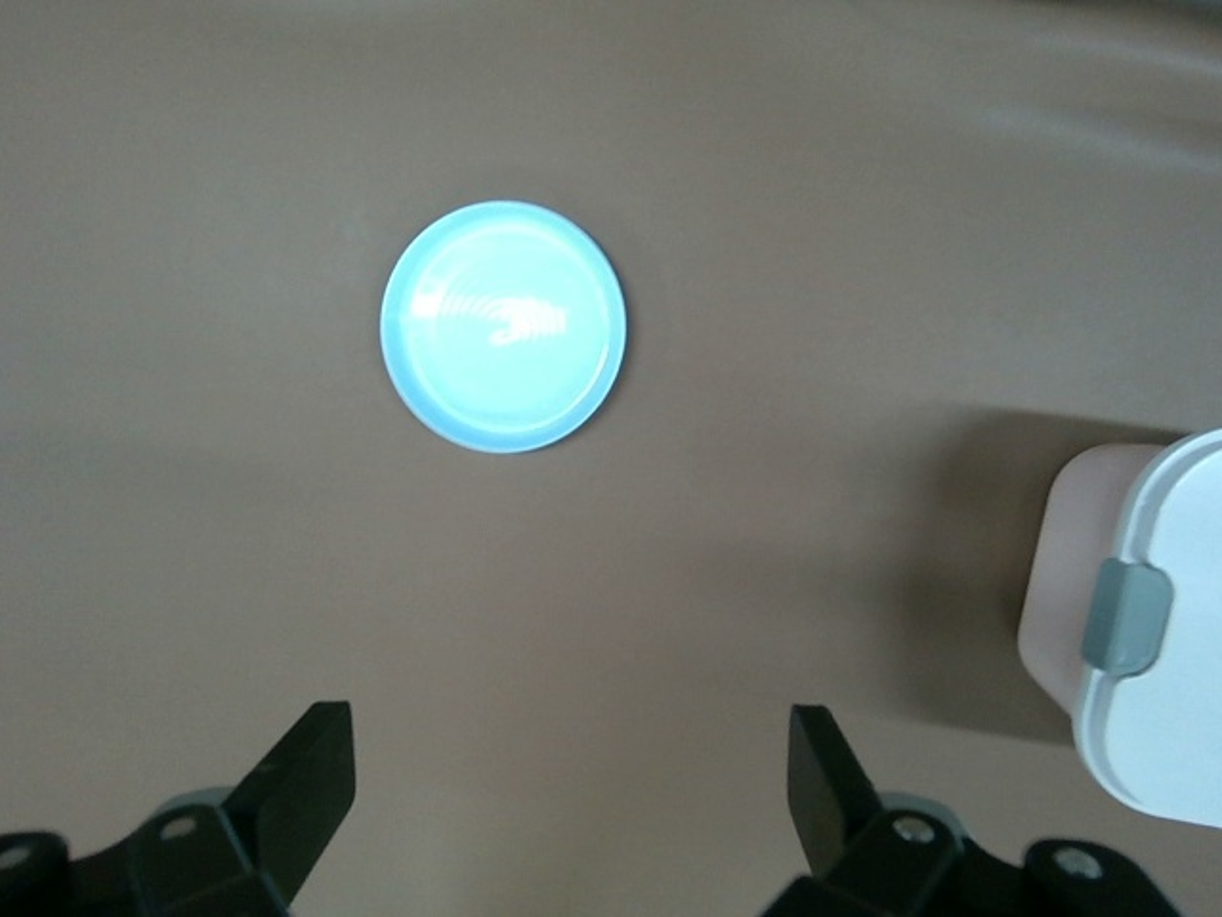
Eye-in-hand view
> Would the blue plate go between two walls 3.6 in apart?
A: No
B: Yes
A
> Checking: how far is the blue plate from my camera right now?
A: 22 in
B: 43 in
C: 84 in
A
